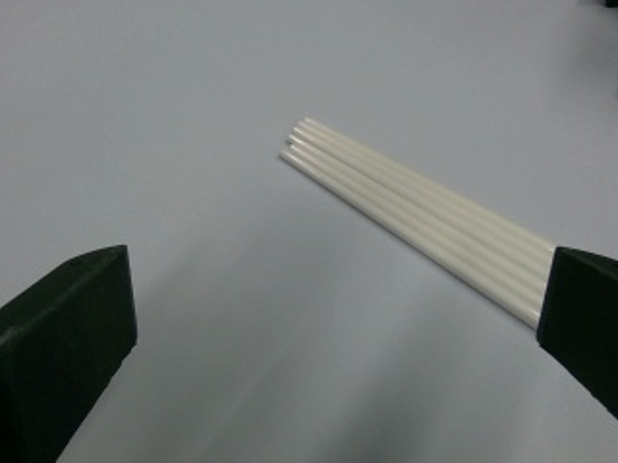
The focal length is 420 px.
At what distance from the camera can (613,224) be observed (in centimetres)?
18.4

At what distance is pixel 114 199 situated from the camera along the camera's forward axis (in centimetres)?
17.0

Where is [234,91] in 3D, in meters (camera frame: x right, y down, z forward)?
(-0.038, -0.071, 0.211)

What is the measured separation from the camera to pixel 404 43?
24.6 centimetres

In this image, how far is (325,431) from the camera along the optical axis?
0.13 m

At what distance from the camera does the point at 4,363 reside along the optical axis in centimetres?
5.3

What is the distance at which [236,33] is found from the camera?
0.781 ft

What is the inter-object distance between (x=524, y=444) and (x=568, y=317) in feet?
0.25

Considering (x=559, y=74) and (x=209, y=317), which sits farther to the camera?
(x=559, y=74)

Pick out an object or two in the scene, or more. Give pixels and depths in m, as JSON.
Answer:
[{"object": "white sticks", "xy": [416, 207], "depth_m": 0.177}]

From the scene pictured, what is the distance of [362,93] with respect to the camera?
0.22m

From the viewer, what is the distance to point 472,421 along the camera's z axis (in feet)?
0.44

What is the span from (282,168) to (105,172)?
0.08 m

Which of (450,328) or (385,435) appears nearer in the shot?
(385,435)

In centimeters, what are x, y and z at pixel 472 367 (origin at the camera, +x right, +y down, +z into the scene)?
(5.6, 4.7, 14.5)

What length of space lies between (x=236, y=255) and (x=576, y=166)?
0.543 ft

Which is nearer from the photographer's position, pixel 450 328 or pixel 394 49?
pixel 450 328

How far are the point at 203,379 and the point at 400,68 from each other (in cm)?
18.9
